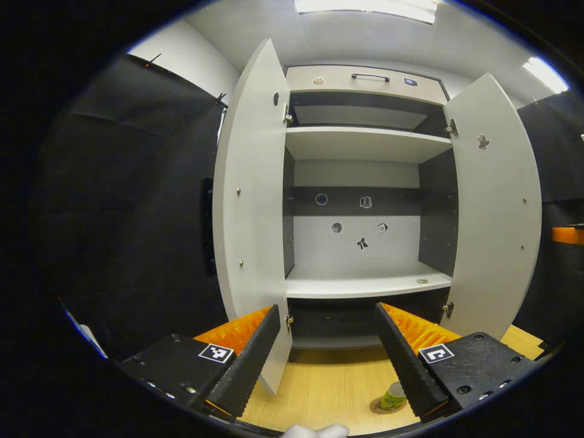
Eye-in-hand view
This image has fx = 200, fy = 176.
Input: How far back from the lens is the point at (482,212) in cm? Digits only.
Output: 27.9
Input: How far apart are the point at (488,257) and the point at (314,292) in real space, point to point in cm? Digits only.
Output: 42.0
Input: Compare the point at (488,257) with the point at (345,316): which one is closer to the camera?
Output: point at (488,257)
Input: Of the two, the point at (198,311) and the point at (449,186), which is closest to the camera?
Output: point at (449,186)
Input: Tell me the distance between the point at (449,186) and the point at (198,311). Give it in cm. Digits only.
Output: 121.6
